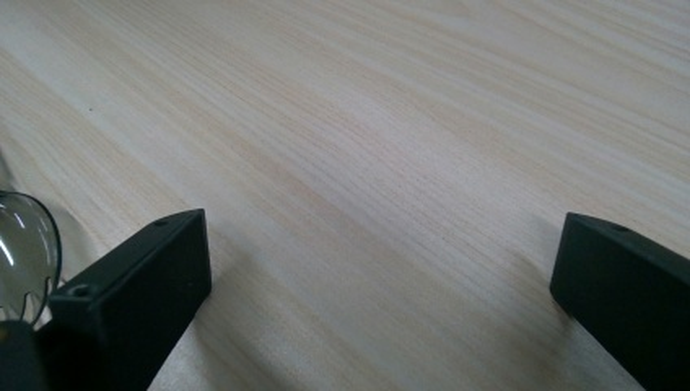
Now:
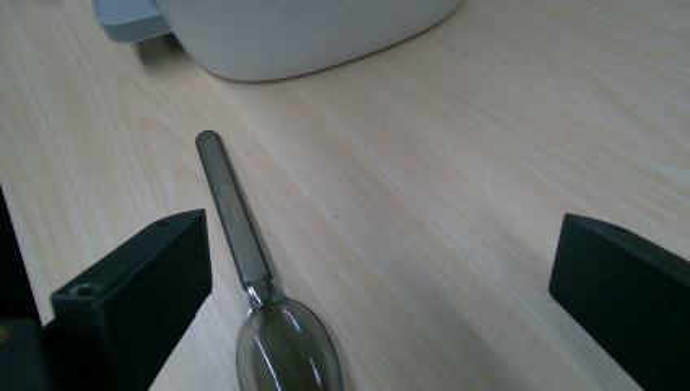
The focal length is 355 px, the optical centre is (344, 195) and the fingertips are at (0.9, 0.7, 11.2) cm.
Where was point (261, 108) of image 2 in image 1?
[8, 12]
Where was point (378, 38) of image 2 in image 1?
out of view
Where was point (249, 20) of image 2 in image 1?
out of view
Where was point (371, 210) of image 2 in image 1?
[134, 97]
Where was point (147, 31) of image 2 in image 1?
out of view
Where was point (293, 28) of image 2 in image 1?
out of view
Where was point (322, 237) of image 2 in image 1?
[72, 131]
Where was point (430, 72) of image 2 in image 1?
out of view
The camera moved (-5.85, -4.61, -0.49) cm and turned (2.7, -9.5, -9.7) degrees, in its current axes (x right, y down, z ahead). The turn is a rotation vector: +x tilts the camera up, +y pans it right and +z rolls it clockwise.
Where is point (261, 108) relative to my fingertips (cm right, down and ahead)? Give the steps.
In image 1: (8, 12)
Lens distortion: small
Corrected for the turn = (8, 12) rotated by (-2.7, 9.5, 9.7) degrees = (139, 11)
Shift in x = 139 - 261 = -122 px
Pixels from centre = 139 - 344 = -205 px
Depth = (focal length × move right - pixels from centre × move ahead) / shift = (355 × (-5.85) - (-205) × (-0.49)) / (-122) = (-2076.75 - 100.45) / (-122) = -2177.2 / (-122) = 17.8 cm
Right of the camera = (x - centre x) × depth / focal length = (261 - 344) × 17.8 / 355 = -4.2 cm
Down from the camera = (y - centre y) × depth / focal length = (108 - 195) × 17.8 / 355 = -4.4 cm
Offset = (right, down, depth) - fingertips = (-4.2, -4.4, 17.8) - (0.9, 0.7, 11.2) = (-5.1, -5.1, 6.6) cm
Between the fingers? no
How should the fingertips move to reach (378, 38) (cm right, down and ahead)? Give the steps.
In image 1: out of view, so can't triangulate
Depth by eye ≈ 18.3 cm
Right of the camera = (x - centre x) × depth / focal length = (378 - 344) × 18.3 / 355 = 1.8 cm
Down from the camera = (y - centre y) × depth / focal length = (38 - 195) × 18.3 / 355 = -8.1 cm
Offset = (right, down, depth) - fingertips = (1.8, -8.1, 18.3) - (0.9, 0.7, 11.2) = (0.9, -8.8, 7.1) cm
Between the fingers? no
